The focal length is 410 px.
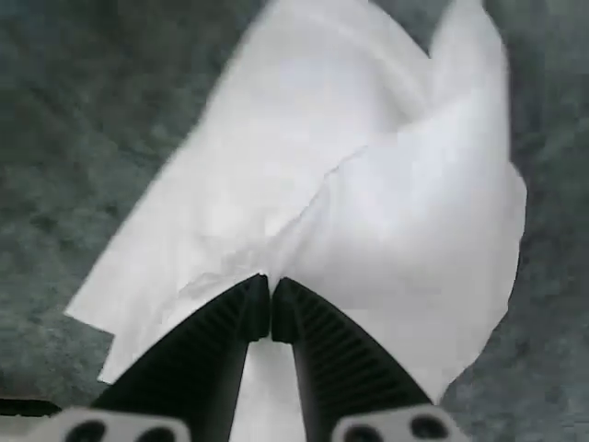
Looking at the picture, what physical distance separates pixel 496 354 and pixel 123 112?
21.5 centimetres

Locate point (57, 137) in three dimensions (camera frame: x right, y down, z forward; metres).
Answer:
(-0.100, -0.034, 0.170)

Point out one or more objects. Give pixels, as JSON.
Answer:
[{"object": "white shirt", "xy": [304, 157]}]

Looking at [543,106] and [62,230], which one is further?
[62,230]

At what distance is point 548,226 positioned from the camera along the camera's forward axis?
0.616 feet

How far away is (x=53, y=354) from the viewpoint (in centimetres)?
22.2

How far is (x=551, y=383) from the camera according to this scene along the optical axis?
0.23 meters

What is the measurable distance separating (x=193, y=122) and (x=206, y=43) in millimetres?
30

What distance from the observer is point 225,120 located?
0.539ft

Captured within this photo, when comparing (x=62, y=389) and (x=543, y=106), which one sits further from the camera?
(x=62, y=389)

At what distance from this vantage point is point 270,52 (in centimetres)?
15.5

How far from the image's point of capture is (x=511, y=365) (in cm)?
22.4

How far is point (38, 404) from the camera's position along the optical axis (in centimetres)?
23.9

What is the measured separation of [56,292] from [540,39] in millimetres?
237

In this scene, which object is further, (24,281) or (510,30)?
(24,281)

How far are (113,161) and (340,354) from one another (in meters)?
0.13

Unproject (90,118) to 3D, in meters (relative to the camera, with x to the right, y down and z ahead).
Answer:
(-0.085, -0.041, 0.167)

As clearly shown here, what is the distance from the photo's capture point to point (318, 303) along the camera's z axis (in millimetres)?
120
